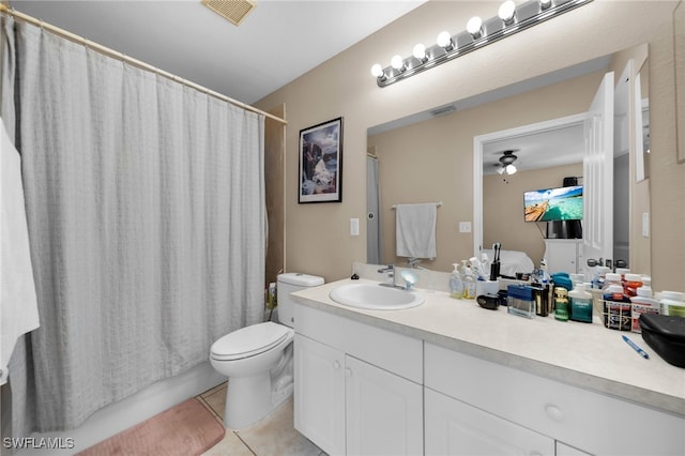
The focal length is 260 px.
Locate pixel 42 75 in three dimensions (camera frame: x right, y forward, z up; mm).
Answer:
(-1372, 1169, 697)

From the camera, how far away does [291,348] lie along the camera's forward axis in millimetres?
1841

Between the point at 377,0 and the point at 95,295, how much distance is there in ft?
6.96

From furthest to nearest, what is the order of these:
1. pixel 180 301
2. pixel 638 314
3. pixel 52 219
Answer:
pixel 180 301, pixel 52 219, pixel 638 314

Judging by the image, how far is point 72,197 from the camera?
1.21 metres

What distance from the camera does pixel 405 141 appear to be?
1.50 meters

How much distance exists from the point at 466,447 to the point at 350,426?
473mm

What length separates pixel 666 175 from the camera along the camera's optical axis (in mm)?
852

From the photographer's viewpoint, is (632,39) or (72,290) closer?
(632,39)

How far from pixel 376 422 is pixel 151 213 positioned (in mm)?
1563

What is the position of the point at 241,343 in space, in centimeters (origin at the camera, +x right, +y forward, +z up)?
(-59, 149, -67)

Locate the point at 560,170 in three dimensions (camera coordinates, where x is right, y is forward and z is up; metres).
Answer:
(0.90, 1.06, 0.24)

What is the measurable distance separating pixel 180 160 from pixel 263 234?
0.77 meters

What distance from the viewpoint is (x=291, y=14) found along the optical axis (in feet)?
4.79

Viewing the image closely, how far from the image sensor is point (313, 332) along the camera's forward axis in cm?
120

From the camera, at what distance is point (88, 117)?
1.27 m

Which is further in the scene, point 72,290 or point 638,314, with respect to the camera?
point 72,290

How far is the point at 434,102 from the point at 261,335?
1.69 metres

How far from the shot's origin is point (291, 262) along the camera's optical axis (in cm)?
219

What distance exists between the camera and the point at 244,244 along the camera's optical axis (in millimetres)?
1952

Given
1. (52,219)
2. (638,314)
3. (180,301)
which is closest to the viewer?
(638,314)

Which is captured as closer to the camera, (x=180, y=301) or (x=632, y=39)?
(x=632, y=39)

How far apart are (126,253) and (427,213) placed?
1.66 m
